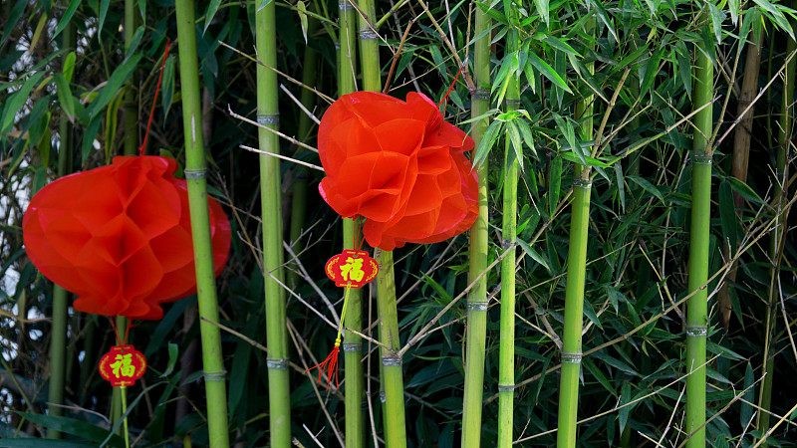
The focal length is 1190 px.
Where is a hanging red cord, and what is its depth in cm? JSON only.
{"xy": [155, 99], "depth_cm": 167.4}
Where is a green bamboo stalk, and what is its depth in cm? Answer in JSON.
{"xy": [776, 240], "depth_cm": 165.1}
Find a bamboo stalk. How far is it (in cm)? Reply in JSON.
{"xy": [56, 289], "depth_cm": 193.3}
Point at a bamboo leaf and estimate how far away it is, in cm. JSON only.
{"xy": [114, 85], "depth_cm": 169.0}
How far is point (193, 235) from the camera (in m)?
1.577
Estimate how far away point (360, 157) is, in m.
1.273
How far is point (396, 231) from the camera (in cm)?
129.4
